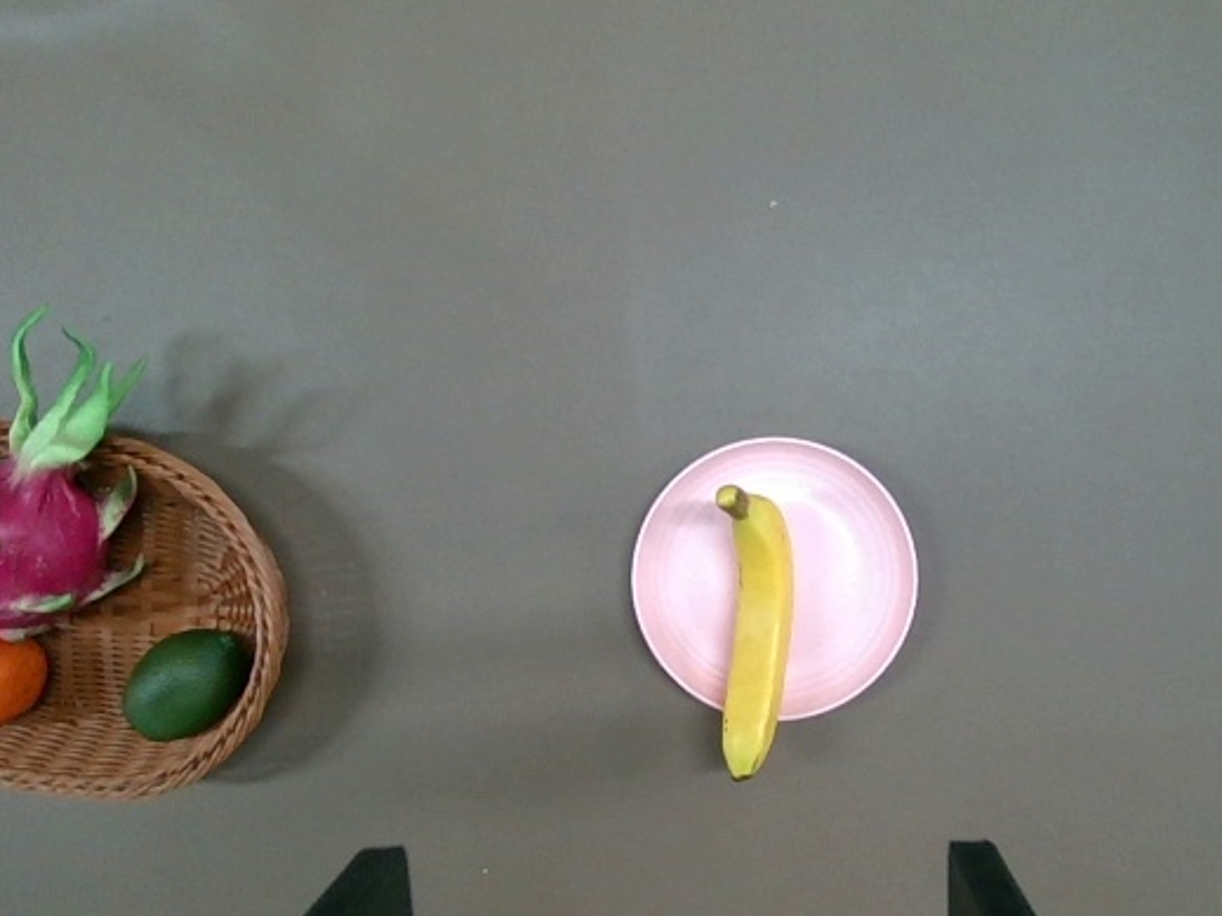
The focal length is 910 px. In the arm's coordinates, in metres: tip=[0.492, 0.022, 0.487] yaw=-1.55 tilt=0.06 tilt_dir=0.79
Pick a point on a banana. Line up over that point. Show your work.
Banana: pixel (764, 547)
Where the gripper would land: (745, 572)
Error right in the picture ≈ 0.011 m
Error up in the picture ≈ 0.017 m
Picture right, in the arm's axes = (cos(yaw), sin(yaw)) = (cos(-1.55), sin(-1.55)) = (0.021, -1.000)
Picture up, in the arm's axes = (-sin(yaw), cos(yaw)) = (1.000, 0.021)
Move = error right × picture right + error up × picture up = 0.011 × (0.021, -1.000) + 0.017 × (1.000, 0.021) = (0.017, -0.011) m
Target = tip + move = (0.492, 0.022) + (0.017, -0.011) = (0.509, 0.011) m
Distance to move = √(0.017² + (-0.011)²) = 0.02025 m
Lined up already (within 0.02 m)? 0.02025 ≥ 0.02, so no
